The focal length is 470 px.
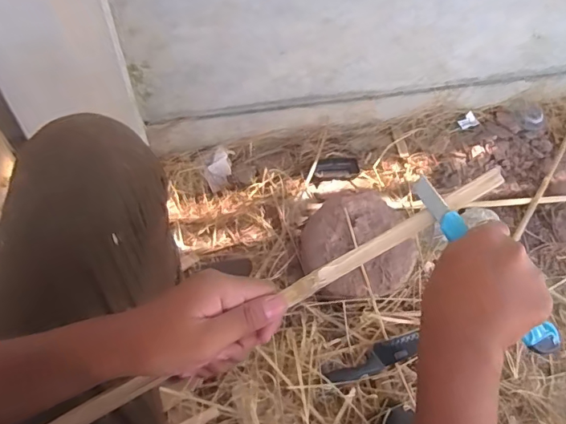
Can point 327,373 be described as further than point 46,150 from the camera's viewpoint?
Yes

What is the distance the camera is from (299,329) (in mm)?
844

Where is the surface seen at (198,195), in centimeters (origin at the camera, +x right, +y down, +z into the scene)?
(-17.3, -3.3, 103.7)

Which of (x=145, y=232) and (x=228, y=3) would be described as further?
(x=228, y=3)

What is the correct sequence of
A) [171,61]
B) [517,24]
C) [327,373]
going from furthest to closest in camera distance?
[517,24]
[171,61]
[327,373]

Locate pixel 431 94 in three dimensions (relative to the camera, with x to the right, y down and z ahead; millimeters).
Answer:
(360, -285, 1118)

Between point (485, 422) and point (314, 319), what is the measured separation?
1.820ft

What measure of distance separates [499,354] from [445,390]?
48 millimetres

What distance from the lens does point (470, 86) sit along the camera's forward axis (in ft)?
3.701

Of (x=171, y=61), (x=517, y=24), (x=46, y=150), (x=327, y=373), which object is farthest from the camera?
(x=517, y=24)

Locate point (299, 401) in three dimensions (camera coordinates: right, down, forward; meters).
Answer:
(0.029, 0.316, 0.777)

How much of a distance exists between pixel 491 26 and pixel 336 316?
2.280ft

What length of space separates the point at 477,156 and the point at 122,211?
90.3 centimetres

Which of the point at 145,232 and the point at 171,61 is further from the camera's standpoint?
the point at 171,61

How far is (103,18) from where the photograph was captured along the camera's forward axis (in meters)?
0.739

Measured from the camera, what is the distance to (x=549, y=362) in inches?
32.65

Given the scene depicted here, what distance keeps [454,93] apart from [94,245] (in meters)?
0.950

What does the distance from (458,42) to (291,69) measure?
0.371 m

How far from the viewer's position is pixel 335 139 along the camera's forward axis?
3.677ft

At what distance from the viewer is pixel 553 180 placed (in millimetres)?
1087

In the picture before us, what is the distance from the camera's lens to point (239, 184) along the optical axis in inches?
42.50

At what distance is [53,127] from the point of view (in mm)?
505

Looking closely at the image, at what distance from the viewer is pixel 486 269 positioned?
341mm
